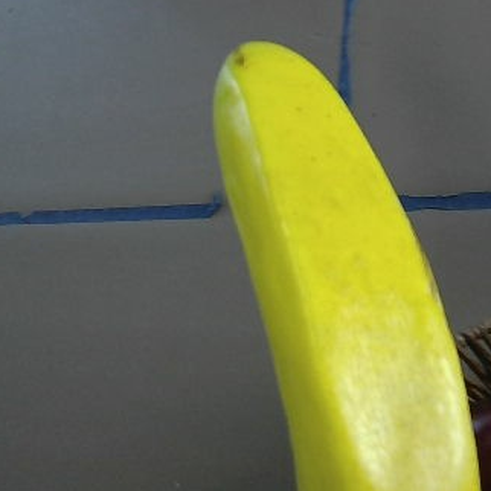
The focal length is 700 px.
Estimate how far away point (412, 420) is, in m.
0.118
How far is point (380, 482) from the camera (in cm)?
11.2
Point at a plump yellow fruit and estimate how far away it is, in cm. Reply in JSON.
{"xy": [369, 372], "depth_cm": 11.9}
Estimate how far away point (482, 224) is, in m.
0.391
